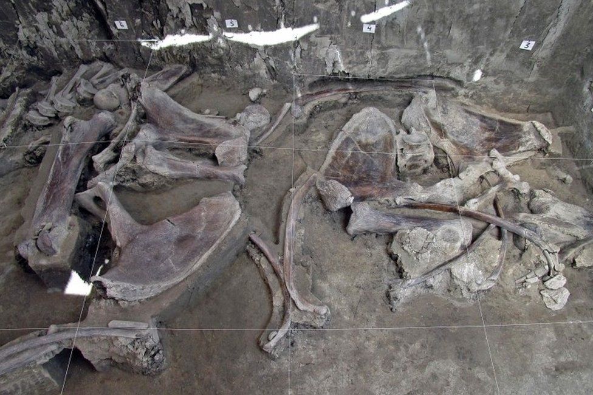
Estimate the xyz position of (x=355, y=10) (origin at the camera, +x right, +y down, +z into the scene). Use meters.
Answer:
(0.61, -1.94, 4.37)

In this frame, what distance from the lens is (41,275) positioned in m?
3.54

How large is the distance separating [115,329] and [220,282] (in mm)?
884

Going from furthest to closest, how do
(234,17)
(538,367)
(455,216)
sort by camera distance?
(234,17), (455,216), (538,367)

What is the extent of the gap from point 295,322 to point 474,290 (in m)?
1.56

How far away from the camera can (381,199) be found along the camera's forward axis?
3.91 metres

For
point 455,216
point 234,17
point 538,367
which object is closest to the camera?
point 538,367

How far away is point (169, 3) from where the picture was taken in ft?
15.2

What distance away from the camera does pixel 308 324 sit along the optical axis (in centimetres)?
335

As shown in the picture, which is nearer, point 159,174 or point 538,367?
point 538,367

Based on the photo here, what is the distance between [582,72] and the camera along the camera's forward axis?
14.8 feet

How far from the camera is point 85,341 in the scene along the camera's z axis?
10.3 ft

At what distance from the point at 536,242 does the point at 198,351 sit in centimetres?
297

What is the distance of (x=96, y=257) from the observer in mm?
3717

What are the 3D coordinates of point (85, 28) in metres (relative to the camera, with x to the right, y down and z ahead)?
(-2.52, -2.01, 5.04)

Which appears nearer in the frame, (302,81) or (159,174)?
(159,174)

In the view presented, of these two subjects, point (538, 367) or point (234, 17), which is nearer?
point (538, 367)

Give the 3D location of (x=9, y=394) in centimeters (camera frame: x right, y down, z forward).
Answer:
(-206, 141, 303)

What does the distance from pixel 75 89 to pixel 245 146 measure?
238 cm

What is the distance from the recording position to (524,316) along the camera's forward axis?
354 cm

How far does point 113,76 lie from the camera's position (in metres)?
5.02

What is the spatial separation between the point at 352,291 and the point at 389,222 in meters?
0.70

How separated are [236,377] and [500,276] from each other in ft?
7.93
